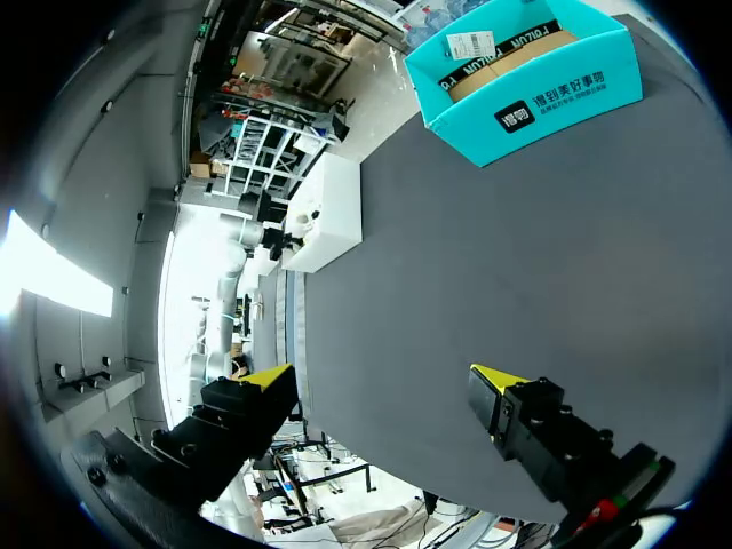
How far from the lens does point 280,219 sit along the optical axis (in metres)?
3.853

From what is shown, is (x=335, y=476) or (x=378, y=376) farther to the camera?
(x=335, y=476)

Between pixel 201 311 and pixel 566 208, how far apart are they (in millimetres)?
1937

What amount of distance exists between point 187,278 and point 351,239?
459.2 cm

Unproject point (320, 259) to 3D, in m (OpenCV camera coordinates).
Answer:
(-0.218, -0.078, 0.818)

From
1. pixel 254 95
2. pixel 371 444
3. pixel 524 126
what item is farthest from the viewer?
pixel 254 95

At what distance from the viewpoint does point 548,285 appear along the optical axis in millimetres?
296

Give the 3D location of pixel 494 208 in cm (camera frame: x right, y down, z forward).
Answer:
(19.7, -12.9, 38.0)

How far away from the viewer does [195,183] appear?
3703 millimetres

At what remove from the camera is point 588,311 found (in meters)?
0.241

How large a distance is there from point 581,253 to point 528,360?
0.180 metres

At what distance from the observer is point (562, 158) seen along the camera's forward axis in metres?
0.272

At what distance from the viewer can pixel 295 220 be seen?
91.0cm

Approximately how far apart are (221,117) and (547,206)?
3779 mm

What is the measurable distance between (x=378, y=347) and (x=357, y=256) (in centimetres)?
27.8

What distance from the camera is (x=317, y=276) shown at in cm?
95.5

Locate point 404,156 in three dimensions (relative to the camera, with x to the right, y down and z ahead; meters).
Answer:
(0.057, -0.342, 0.592)

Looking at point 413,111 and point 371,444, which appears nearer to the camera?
point 371,444

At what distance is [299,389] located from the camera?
1.066 meters

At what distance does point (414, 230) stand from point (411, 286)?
12.8cm

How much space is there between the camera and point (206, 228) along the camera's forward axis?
3843mm

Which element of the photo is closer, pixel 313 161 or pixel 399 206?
pixel 399 206

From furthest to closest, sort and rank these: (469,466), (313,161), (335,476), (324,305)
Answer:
(313,161) → (335,476) → (324,305) → (469,466)
